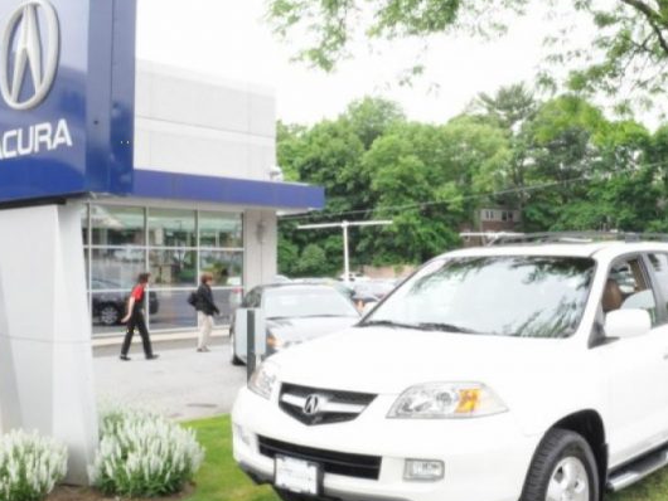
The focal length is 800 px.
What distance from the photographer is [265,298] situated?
12.9 metres

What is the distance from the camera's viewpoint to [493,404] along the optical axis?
3831 mm

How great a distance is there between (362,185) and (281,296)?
58.7 m

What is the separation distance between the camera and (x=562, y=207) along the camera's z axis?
69.3 m

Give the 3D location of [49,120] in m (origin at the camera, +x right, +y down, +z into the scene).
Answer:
(-2.00, -0.92, 5.80)

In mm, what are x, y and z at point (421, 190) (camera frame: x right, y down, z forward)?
(7451, -5073, 68085)

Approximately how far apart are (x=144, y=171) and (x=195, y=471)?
13.4 metres

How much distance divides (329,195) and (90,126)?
2596 inches

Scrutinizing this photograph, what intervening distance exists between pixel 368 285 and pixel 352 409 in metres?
28.9

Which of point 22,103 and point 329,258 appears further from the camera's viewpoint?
point 329,258

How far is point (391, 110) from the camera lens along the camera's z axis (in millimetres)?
79930

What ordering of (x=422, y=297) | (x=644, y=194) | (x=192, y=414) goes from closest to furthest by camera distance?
(x=422, y=297) → (x=192, y=414) → (x=644, y=194)

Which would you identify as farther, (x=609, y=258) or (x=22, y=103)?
(x=22, y=103)

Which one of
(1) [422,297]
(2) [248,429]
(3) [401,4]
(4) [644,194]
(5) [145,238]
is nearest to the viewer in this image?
(2) [248,429]

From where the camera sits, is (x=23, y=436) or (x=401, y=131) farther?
(x=401, y=131)

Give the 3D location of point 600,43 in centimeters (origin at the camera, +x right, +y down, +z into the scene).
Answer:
(391, -304, 1168)

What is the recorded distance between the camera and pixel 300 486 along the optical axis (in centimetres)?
403

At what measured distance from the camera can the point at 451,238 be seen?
68.7 metres

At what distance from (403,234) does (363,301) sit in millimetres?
39530

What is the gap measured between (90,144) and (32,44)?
1.07 meters

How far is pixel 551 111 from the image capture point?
12.6 m

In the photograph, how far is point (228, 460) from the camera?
6.60 meters

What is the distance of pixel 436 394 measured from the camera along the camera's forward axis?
12.6 ft
